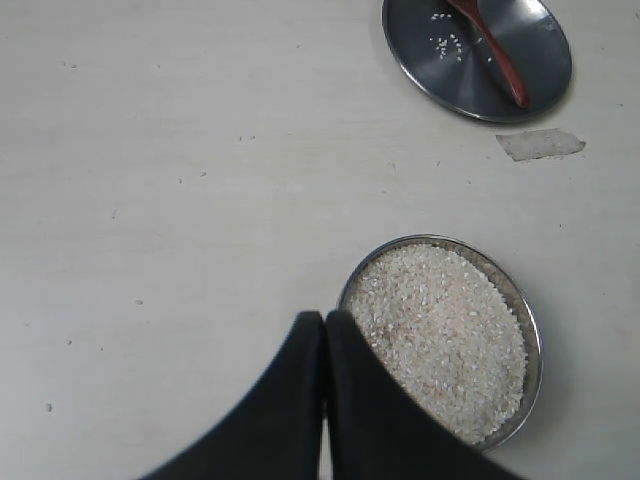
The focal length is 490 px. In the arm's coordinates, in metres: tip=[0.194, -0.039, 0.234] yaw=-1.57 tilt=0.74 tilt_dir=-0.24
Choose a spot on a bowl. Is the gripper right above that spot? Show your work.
Bowl: at (527, 318)
Going straight down, the gripper lands at: (243, 382)
Error right in the image ~ 0.188 m
Error up in the image ~ 0.043 m
Image right, in the arm's axes = (cos(yaw), sin(yaw)) = (cos(-1.57), sin(-1.57)) = (0.001, -1.000)
Image up, in the arm's axes = (-sin(yaw), cos(yaw)) = (1.000, 0.001)
Move = error right * image right + error up * image up = 0.188 * (0.001, -1.000) + 0.043 * (1.000, 0.001) = (0.043, -0.188) m
New position = tip + move = (0.194, -0.039) + (0.043, -0.188) = (0.237, -0.227) m
Length of the move = sqrt(0.043**2 + (-0.188)**2) = 0.193 m
Lined up (within 0.02 m)? 0.193 >= 0.02, so no
